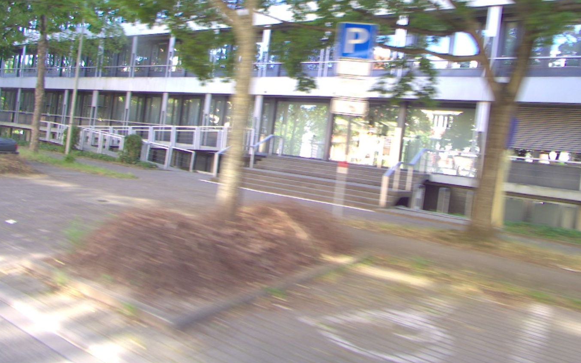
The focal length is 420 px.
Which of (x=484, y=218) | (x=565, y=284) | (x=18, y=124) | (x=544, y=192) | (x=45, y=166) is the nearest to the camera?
(x=565, y=284)

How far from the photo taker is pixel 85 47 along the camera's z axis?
20.0 m

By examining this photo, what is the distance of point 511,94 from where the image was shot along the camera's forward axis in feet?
25.3

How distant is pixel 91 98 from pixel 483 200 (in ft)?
107

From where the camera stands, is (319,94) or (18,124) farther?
(18,124)

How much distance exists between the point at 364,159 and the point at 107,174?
14.5 m

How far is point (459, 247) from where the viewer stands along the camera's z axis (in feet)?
25.3

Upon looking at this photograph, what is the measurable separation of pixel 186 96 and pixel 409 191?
17.1 meters

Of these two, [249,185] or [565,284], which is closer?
[565,284]

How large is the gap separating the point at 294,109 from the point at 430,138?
305 inches

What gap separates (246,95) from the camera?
564 cm

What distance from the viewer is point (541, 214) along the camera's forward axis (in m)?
15.3

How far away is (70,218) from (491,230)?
7.60 meters

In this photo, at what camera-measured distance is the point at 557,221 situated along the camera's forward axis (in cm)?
1502

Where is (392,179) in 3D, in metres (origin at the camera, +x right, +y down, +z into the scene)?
(3.93, -0.06, 15.94)

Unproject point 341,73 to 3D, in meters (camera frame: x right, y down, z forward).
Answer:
(0.86, -1.75, 7.02)

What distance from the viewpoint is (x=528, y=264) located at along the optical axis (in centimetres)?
683

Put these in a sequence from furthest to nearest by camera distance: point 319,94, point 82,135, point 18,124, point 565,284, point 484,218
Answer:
point 18,124
point 82,135
point 319,94
point 484,218
point 565,284

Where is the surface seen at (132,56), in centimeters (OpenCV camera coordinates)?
(-1036, -797, 2874)

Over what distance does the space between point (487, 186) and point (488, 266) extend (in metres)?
2.05

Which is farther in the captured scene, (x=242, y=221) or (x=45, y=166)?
(x=45, y=166)

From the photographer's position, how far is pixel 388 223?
9.89 meters

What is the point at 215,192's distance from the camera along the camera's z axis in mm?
13490
